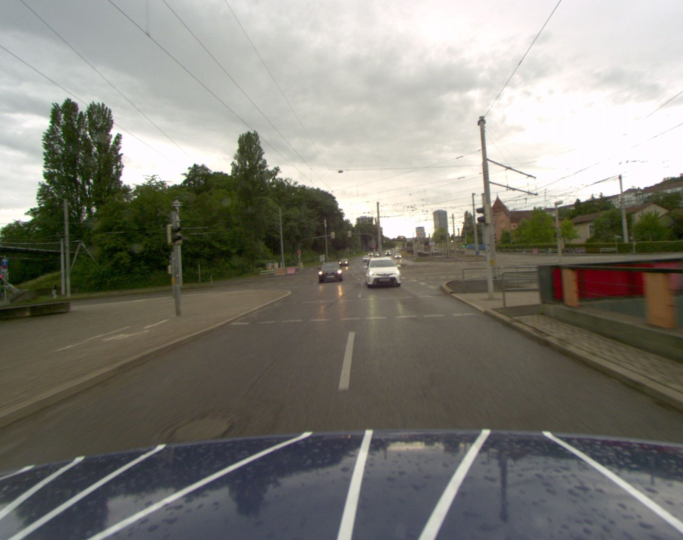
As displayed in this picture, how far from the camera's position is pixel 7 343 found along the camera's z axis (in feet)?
44.6

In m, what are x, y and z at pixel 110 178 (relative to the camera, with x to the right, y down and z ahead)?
(-38.83, -15.55, 61.86)

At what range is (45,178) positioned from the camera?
2277 inches

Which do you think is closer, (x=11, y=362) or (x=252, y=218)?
(x=11, y=362)

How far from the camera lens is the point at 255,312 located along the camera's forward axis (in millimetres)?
11452

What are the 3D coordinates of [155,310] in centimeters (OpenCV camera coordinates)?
(-805, 176, 1596)

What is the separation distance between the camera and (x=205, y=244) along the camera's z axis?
165 feet

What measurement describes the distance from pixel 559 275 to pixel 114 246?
53490mm

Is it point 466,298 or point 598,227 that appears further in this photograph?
point 598,227

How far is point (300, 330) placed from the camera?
817 centimetres

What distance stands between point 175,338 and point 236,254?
55.0 meters

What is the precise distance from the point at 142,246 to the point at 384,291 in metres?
40.8

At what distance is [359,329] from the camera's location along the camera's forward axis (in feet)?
25.6

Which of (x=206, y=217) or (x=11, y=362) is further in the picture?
(x=206, y=217)

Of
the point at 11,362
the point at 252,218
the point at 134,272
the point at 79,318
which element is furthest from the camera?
the point at 252,218

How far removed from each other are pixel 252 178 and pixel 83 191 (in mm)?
30789

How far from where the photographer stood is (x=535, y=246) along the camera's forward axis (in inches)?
2525

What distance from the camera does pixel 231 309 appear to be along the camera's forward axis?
12.8 metres

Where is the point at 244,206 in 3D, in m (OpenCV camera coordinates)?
(-13.50, -9.01, 49.82)

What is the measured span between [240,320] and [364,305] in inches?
162

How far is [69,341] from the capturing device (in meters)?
11.6

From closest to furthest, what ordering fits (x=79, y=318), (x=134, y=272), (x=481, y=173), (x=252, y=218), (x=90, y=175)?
1. (x=79, y=318)
2. (x=481, y=173)
3. (x=134, y=272)
4. (x=252, y=218)
5. (x=90, y=175)

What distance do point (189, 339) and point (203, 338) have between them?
313 millimetres
